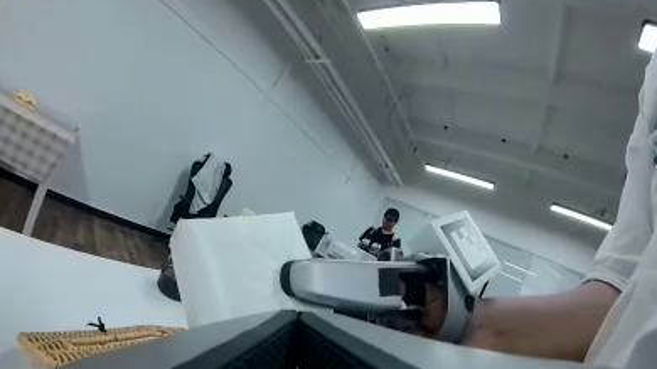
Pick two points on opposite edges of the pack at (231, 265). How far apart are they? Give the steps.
Actual size ~ 8.9 cm
Edge pixels: (175, 276), (308, 252)
Size in the image = sqrt((308 - 175)**2 + (276 - 252)**2) = 135 px
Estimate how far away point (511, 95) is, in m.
2.672
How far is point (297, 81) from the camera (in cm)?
322.8
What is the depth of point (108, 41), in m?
1.702
